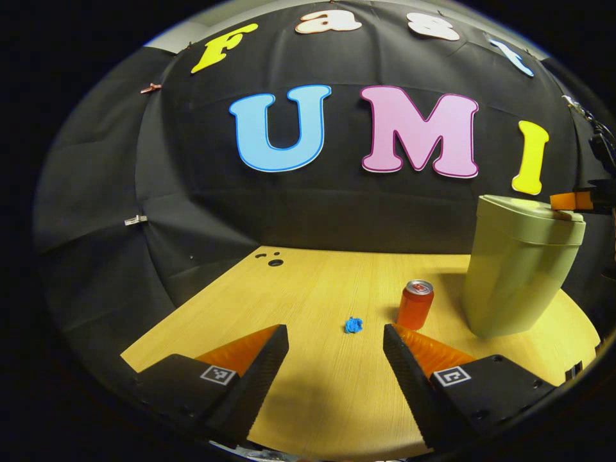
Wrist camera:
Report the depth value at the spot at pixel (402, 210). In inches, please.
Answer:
22.8
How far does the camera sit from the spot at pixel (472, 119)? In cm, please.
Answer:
37.3
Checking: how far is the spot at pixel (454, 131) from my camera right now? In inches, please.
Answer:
16.3
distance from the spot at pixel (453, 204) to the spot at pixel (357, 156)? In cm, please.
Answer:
34.4
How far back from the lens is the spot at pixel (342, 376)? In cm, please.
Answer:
25.1
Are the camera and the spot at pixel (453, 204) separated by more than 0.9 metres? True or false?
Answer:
false
